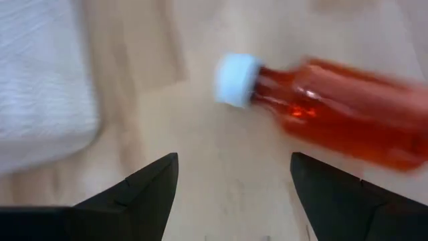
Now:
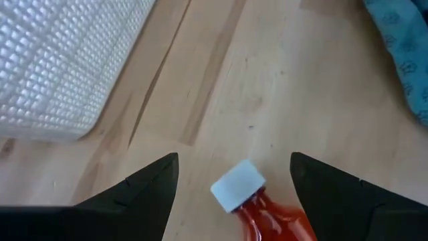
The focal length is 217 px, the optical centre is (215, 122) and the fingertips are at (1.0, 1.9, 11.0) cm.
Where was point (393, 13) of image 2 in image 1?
out of view
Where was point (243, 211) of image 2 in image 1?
[258, 98]
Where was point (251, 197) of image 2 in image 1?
[257, 82]
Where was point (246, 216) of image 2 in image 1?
[264, 101]
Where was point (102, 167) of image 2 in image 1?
[129, 146]
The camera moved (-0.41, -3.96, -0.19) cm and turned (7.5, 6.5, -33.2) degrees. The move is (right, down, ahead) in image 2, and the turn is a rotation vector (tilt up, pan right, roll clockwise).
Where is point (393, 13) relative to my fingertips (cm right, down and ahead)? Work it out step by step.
Same point in image 1: out of view, so can't triangulate
Depth ≈ 15.0 cm
Right of the camera ≈ 12.4 cm
Down from the camera ≈ -7.7 cm
Offset = (right, down, depth) − fingertips = (12.4, -7.7, 15.0) − (1.0, 1.9, 11.0) = (11.4, -9.6, 4.0) cm
Between the fingers? no
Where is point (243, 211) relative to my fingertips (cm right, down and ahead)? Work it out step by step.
Same point in image 1: (258, 98)
Lens distortion: small
Without the rotation = (258, 98) rotated by (-7.5, -6.5, 33.2) degrees = (232, 145)
Shift in y = 145 − 211 = -66 px
Pixels from centre = 145 − 122 = 23 px
Depth = (focal length × move down − pixels from centre × move ahead) / shift = (217 × (-3.96) − 23 × (-0.19)) / (-66) = (-859.32 − (-4.37)) / (-66) = -854.95 / (-66) = 13.0 cm
Right of the camera = (x − centre x) × depth / focal length = (243 − 215) × 13.0 / 217 = 1.7 cm
Down from the camera = (y − centre y) × depth / focal length = (211 − 122) × 13.0 / 217 = 5.3 cm
Offset = (right, down, depth) − fingertips = (1.7, 5.3, 13.0) − (1.0, 1.9, 11.0) = (0.7, 3.4, 2.0) cm
Between the fingers? no
